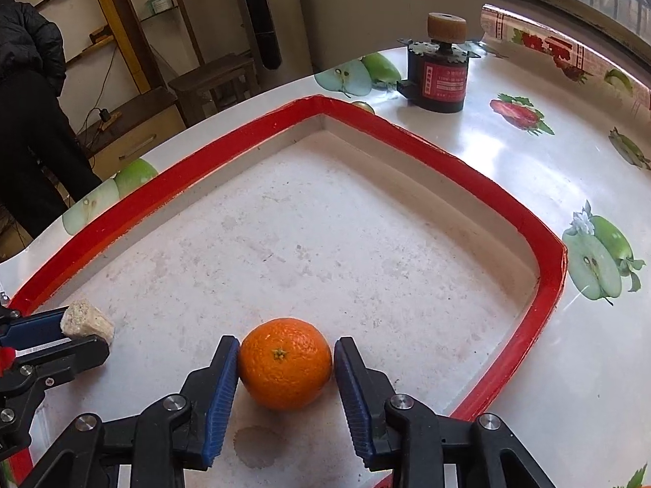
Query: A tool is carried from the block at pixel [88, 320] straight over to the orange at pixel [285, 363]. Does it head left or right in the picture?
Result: right
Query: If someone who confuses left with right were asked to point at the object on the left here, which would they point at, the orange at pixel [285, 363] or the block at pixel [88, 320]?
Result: the orange
